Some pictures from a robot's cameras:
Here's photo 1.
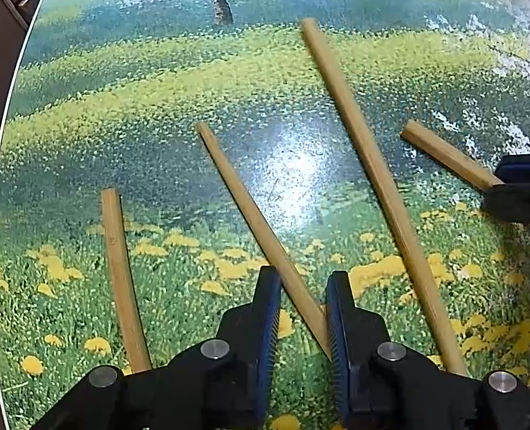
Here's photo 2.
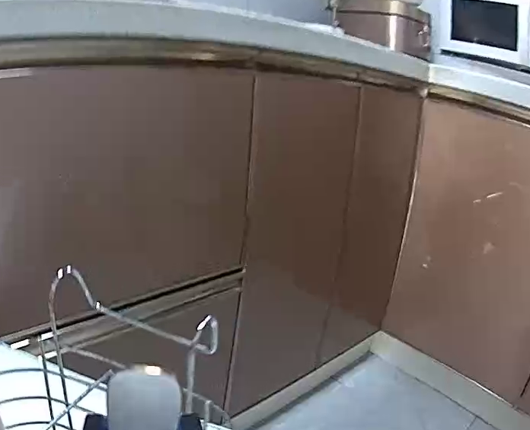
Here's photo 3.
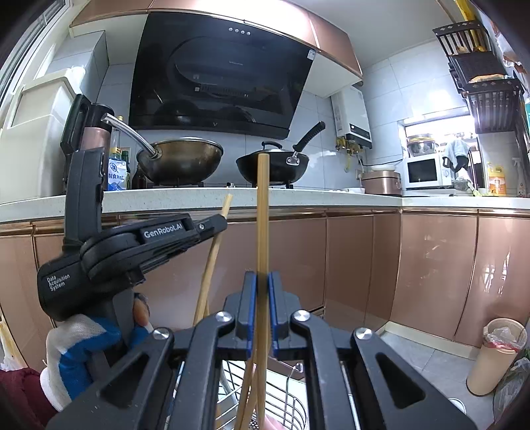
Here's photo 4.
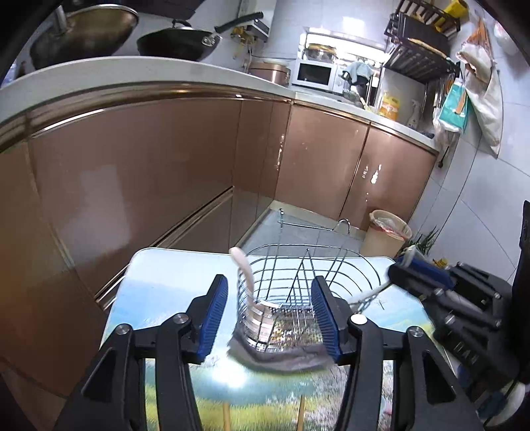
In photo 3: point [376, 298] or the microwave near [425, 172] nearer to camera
Point [376, 298]

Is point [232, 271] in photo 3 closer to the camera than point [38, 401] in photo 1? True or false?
False

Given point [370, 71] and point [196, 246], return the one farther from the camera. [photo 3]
Point [370, 71]

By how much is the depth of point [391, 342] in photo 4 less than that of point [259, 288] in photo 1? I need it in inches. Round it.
2 inches

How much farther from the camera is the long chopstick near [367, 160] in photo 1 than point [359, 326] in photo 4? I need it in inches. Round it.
3 inches

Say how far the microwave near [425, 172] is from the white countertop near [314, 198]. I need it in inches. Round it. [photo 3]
~46 inches

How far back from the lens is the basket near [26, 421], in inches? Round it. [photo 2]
~12 inches

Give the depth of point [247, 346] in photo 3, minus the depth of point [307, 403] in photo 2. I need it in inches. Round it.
-39 inches

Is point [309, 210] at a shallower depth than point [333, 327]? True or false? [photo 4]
False

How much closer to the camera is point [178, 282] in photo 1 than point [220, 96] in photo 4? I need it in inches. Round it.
11 inches

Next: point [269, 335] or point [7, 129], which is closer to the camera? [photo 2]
Point [7, 129]

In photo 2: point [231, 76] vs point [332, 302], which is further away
Point [332, 302]

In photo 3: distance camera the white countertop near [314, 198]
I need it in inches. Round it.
~22 inches

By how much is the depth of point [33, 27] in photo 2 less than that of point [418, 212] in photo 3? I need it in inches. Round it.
16 inches

